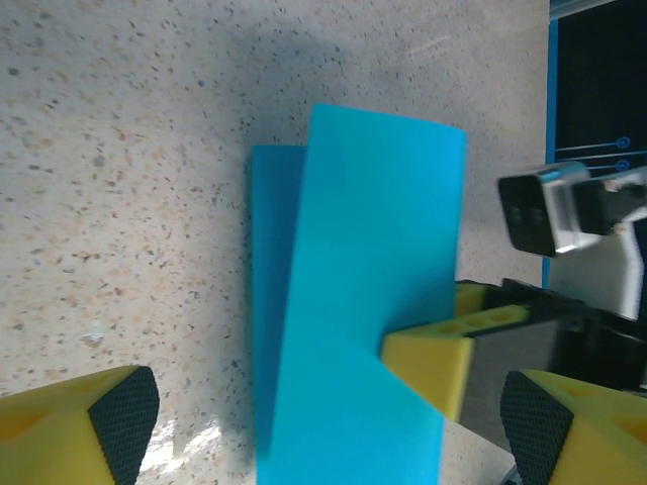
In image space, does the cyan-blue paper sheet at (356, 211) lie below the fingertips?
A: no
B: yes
A: no
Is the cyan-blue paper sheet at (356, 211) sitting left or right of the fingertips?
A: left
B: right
B: right
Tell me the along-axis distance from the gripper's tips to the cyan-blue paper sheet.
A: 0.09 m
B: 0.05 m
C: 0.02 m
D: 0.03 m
A: 0.09 m
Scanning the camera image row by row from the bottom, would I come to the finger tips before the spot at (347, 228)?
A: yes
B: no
A: yes
